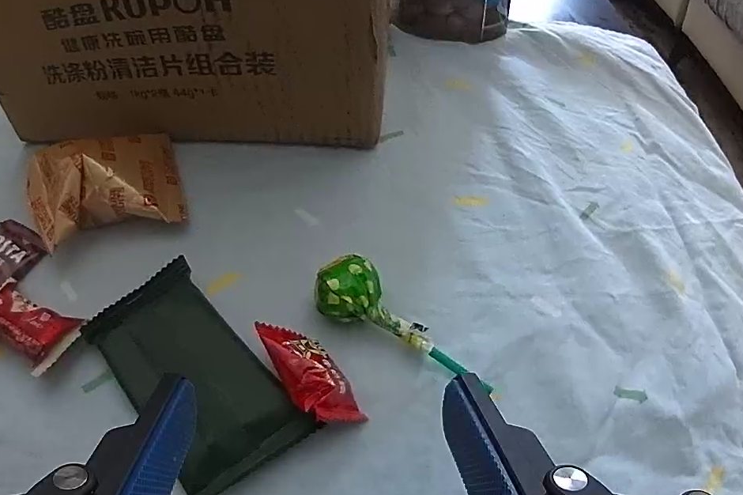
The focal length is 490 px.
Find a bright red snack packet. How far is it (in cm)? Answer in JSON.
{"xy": [305, 367], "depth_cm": 15.4}
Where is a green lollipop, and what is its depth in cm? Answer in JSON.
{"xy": [349, 285], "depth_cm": 17.0}
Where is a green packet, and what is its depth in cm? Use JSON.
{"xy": [164, 327], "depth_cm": 17.7}
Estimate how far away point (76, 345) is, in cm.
18.4
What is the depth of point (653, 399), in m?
0.15
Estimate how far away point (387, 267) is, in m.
0.20
